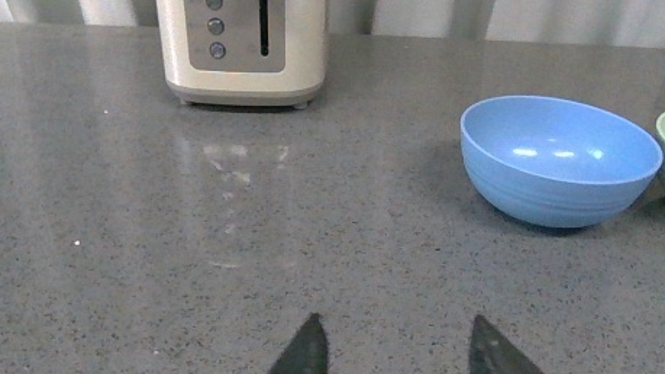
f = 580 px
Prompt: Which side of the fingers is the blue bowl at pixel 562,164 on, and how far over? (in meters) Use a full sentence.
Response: Relative to the jaws, the side-to-side position of the blue bowl at pixel 562,164 is 0.165 meters to the right.

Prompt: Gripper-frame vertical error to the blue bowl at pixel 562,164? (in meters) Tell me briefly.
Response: Move 0.119 meters down.

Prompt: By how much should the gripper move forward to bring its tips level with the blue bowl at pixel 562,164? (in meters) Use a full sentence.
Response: In the pointing direction, the distance still to close between the jaws and the blue bowl at pixel 562,164 is 0.322 meters.

